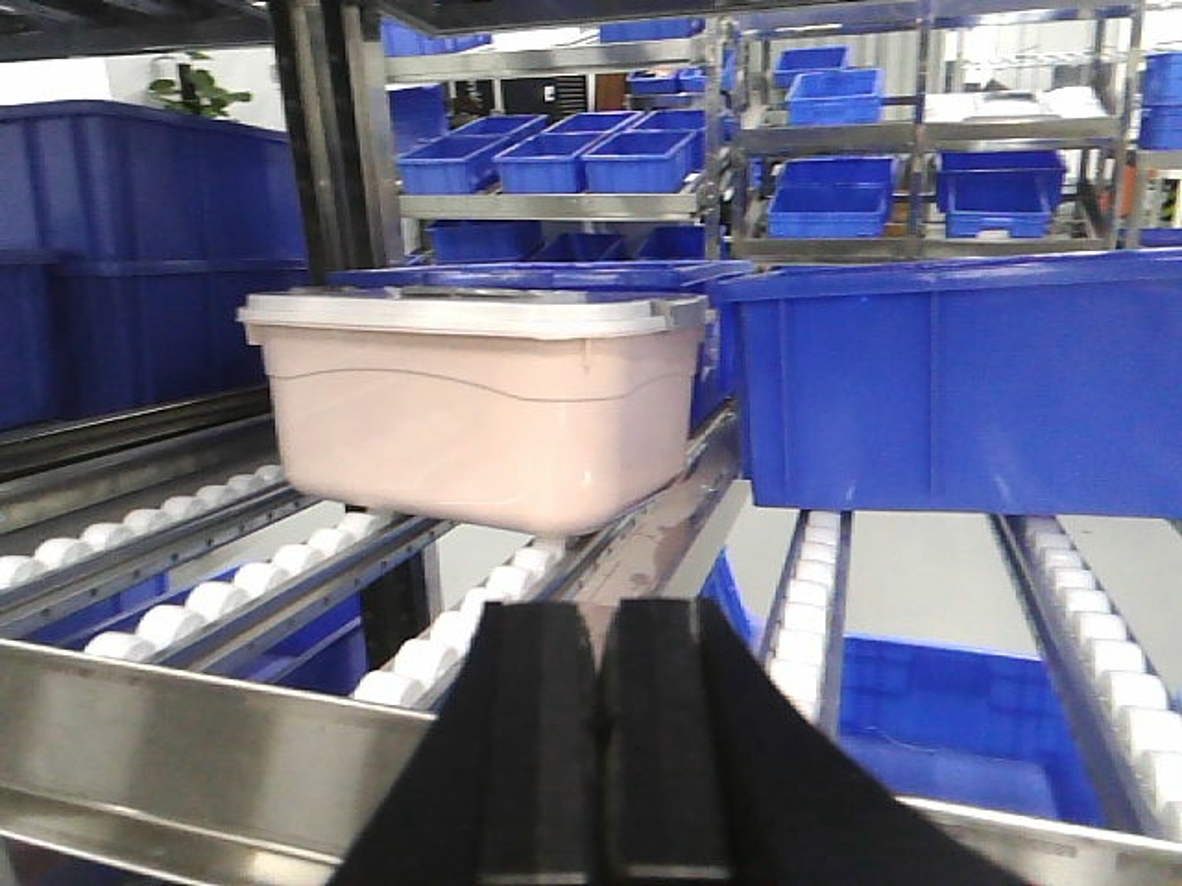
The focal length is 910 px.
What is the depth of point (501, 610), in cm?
11.2
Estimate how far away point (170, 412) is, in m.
0.830
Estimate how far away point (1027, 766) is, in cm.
122.5
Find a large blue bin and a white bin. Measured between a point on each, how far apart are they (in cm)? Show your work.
Large blue bin: pixel (961, 379), depth ≈ 63.3 cm
White bin: pixel (471, 408), depth ≈ 58.5 cm
Difference in the image plane ≈ 33.3 cm
Depth difference = 63.3 - 58.5 = 4.8 cm
Straight-line distance = sqrt(difference in the image plane^2 + depth difference^2) = sqrt(33.3^2 + 4.8^2) = 33.6 cm
